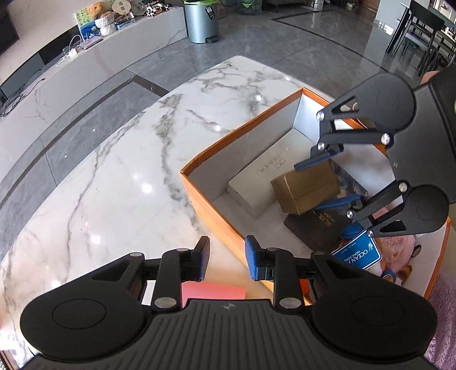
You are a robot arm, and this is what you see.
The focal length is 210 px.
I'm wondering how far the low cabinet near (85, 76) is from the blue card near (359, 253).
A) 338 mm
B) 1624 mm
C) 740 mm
B

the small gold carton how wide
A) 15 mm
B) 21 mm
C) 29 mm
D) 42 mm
D

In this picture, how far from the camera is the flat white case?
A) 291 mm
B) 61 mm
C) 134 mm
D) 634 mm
A

